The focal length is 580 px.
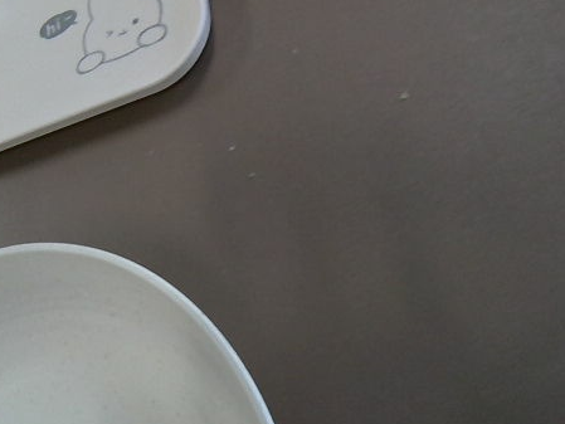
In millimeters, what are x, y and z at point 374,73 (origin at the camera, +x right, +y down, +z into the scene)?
(39, -59, 255)

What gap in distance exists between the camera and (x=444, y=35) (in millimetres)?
249

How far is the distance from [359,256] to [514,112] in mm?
79

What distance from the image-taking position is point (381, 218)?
0.765ft

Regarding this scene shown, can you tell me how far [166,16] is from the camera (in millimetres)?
312

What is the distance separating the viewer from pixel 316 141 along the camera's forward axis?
25.5 cm

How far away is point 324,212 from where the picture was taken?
9.59 inches

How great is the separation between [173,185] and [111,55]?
94 mm

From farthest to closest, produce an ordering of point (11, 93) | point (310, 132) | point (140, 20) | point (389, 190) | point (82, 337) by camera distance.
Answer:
point (11, 93), point (140, 20), point (310, 132), point (389, 190), point (82, 337)

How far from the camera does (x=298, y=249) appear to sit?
0.242 metres

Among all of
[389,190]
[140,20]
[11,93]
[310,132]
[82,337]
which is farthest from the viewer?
[11,93]

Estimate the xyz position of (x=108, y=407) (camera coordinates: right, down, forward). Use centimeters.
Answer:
(-5.9, 6.6, 19.1)

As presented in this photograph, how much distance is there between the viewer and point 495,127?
0.749 feet

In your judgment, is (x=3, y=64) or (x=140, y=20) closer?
(x=140, y=20)

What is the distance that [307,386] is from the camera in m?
0.222

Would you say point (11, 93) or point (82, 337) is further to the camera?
point (11, 93)

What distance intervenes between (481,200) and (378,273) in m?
0.046

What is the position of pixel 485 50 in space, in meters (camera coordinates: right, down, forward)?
(0.080, -0.064, 0.240)

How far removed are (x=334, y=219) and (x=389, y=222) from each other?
23 mm

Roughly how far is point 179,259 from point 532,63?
0.166 metres

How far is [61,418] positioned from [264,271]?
0.097m

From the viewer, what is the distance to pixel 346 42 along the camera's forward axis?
26.6 cm

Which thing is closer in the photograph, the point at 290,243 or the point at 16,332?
the point at 16,332
